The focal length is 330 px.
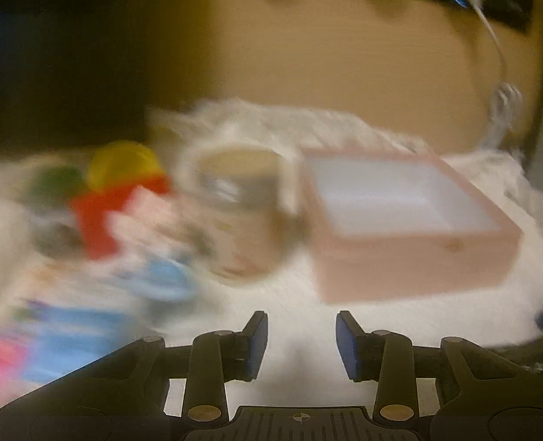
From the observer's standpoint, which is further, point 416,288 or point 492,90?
point 492,90

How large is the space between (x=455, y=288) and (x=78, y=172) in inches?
14.97

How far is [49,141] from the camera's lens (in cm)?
34.9

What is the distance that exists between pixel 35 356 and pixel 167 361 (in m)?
0.147

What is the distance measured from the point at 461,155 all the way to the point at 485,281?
283mm

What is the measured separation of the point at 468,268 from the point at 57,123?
1.568 feet

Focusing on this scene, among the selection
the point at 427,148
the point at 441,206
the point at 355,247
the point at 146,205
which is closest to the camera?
the point at 355,247

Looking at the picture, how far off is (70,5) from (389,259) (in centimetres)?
43.1

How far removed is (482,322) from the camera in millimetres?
230

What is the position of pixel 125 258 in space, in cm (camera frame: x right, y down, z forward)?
(-12.1, 2.9, 25.3)

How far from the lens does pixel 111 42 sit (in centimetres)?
29.5

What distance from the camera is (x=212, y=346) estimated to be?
0.293ft

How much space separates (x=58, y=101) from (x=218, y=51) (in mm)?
228

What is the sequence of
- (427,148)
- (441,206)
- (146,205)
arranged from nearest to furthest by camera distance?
(146,205) → (441,206) → (427,148)

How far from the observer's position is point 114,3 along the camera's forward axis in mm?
272

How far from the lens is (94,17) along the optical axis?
27.7 centimetres

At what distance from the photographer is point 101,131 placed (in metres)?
0.341

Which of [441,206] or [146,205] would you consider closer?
[146,205]

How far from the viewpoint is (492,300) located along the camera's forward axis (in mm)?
252

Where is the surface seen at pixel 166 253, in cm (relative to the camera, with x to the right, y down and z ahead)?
(-8.8, 2.6, 26.5)

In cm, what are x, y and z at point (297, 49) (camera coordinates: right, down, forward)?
(3.2, -23.9, 41.5)

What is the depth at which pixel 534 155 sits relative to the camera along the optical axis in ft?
1.172

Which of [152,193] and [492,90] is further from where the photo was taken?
[492,90]
